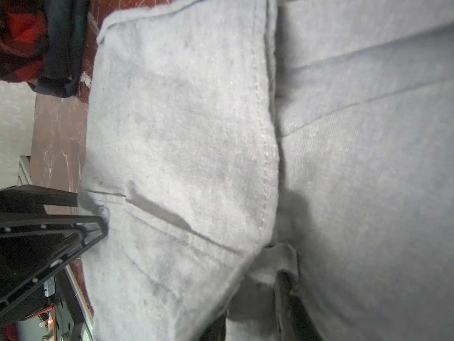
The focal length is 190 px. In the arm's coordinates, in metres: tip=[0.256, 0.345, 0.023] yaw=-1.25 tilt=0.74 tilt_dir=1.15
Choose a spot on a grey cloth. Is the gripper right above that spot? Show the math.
Grey cloth: pixel (392, 122)
Going straight down, the gripper lands at: (246, 281)
Error right in the image: about 0.059 m
Error up in the image: about 0.066 m
Image right, in the arm's axes = (cos(yaw), sin(yaw)) = (cos(-1.25), sin(-1.25)) = (0.315, -0.949)
Image up, in the arm's axes = (-sin(yaw), cos(yaw)) = (0.949, 0.315)
Move = error right * image right + error up * image up = 0.059 * (0.315, -0.949) + 0.066 * (0.949, 0.315) = (0.081, -0.035) m
New position = tip + move = (0.256, 0.345) + (0.081, -0.035) = (0.337, 0.310) m
Length of the move = sqrt(0.081^2 + (-0.035)^2) = 0.088 m
Lined up (within 0.02 m)? 0.088 >= 0.02, so no
